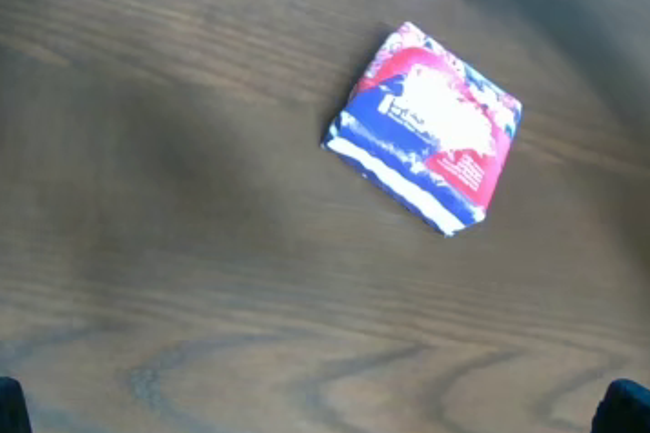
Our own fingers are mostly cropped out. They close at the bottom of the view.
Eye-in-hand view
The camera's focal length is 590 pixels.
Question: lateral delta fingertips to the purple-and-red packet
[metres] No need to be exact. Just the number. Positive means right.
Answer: 0.09

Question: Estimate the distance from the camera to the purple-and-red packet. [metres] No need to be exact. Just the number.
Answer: 0.46

